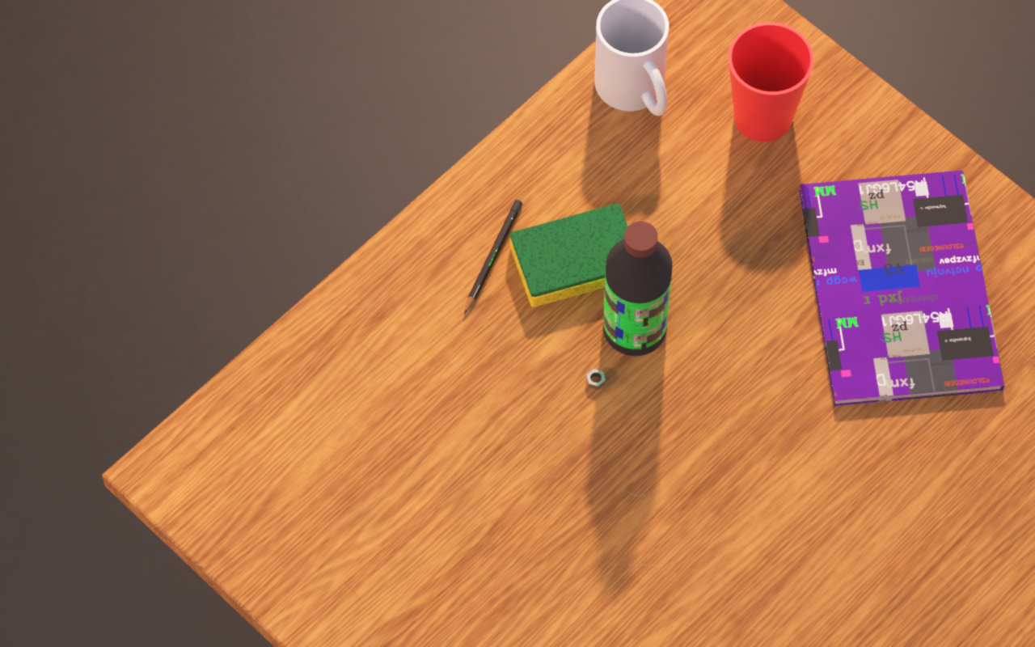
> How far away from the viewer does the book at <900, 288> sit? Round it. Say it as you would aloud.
Nine feet.
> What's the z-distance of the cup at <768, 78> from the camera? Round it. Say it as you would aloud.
Ten feet.
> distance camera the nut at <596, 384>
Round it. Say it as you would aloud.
Nine feet.
